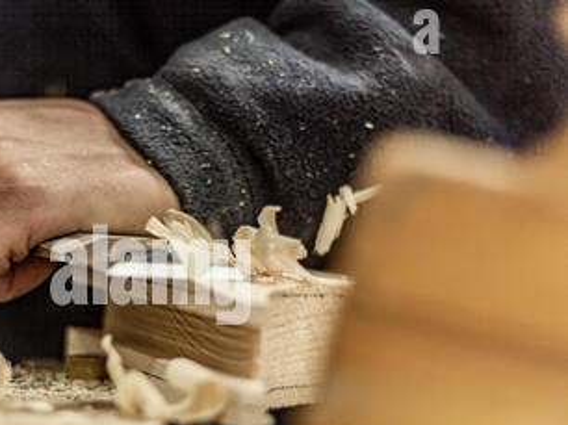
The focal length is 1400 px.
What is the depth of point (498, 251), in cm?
44.0
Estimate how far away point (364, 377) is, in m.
0.452
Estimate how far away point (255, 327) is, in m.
0.532
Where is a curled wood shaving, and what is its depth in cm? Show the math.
Position in the image: (193, 392)
Endpoints: (110, 377), (271, 416)
Span in pixels = √((271 − 110)² + (416 − 377)²) = 166 px
Actual span ≈ 6.1 cm
Depth = focal length × actual span / span in pixels = 1400 × 6.1 / 166 = 51.4 cm
